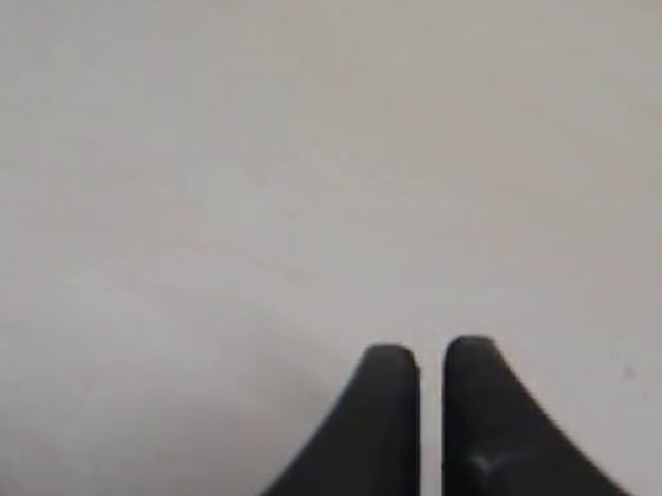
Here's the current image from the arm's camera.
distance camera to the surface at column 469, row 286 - 178 mm
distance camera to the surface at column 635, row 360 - 180 mm
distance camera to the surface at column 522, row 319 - 178 mm
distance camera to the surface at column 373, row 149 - 182 mm
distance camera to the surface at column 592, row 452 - 174 mm
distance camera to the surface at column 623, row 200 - 188 mm
